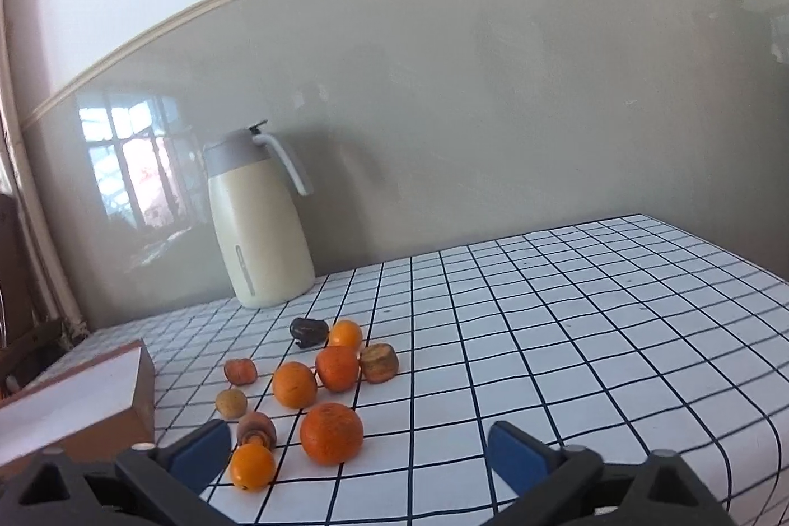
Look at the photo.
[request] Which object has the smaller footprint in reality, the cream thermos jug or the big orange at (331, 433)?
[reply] the big orange
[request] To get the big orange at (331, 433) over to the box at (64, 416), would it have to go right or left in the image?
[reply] left
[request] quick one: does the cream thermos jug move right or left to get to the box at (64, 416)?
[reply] left
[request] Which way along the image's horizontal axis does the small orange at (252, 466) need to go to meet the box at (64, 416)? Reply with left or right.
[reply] left
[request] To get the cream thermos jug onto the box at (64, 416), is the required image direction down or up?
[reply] down
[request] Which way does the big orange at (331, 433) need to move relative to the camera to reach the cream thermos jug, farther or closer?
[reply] farther
